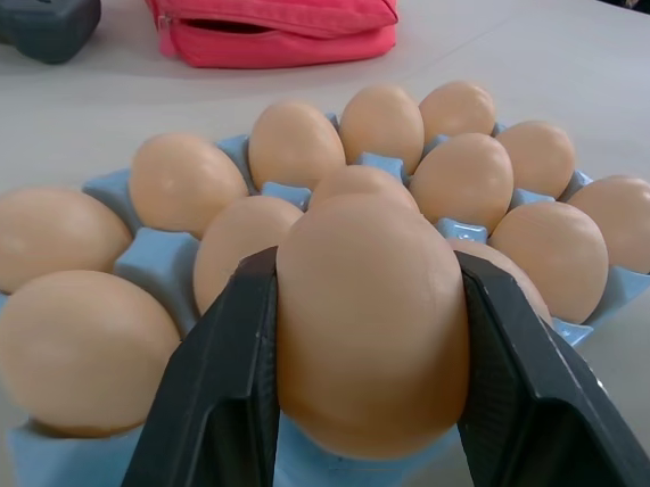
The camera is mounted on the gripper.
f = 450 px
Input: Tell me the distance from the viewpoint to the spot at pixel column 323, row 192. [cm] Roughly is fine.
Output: ~17 centimetres.
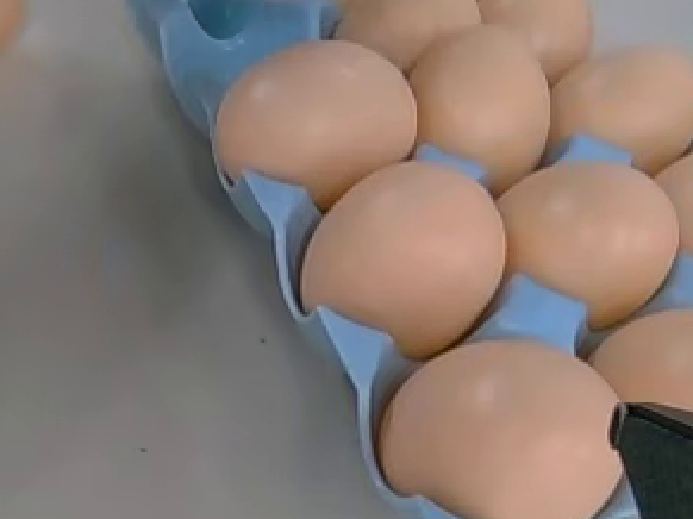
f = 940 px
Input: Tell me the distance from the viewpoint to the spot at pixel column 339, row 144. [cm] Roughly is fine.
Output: ~22 centimetres.
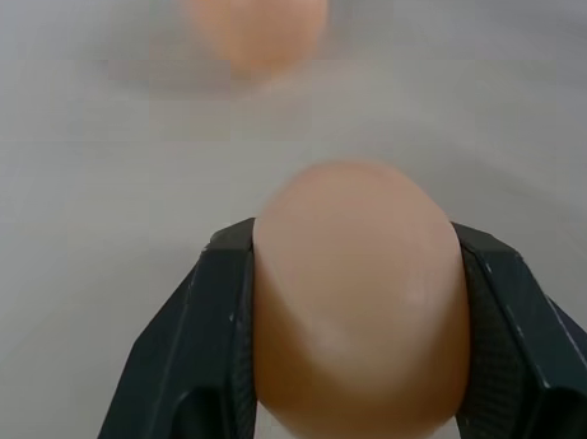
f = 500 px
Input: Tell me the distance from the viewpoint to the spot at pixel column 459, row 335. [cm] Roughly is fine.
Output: ~7 centimetres.
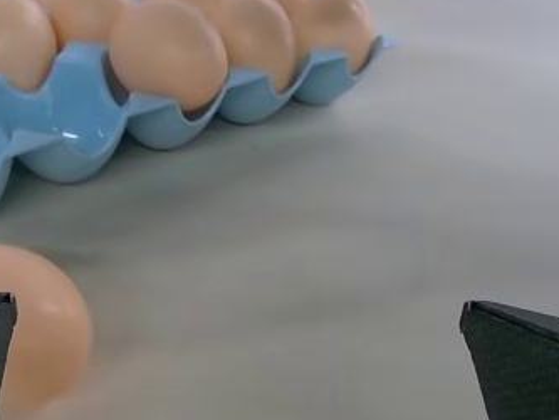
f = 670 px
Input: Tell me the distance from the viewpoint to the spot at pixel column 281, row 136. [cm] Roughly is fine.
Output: ~29 centimetres.
